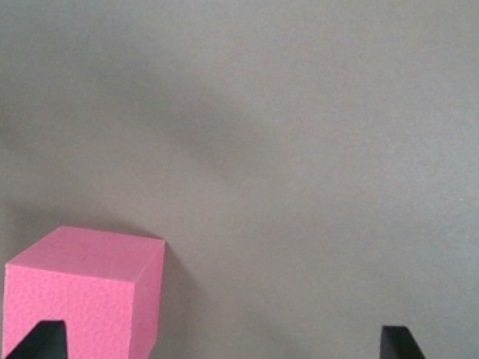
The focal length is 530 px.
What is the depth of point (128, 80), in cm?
28.0
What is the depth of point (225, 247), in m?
0.290
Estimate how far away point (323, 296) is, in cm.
29.1
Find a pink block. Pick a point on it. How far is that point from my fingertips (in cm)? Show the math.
Where the fingertips would meet: at (224, 351), depth ≈ 16.4 cm
Pink block: at (91, 278), depth ≈ 23.4 cm
Ahead = object depth − fingertip depth = 23.4 − 16.4 = 7.0 cm
Right of the fingertips ≈ -6.3 cm
Down from the fingertips ≈ -0.6 cm
Straight-line distance = √(ahead² + right² + down²) = √(7.0² + (-6.3)² + (-0.6)²) = 9.4 cm
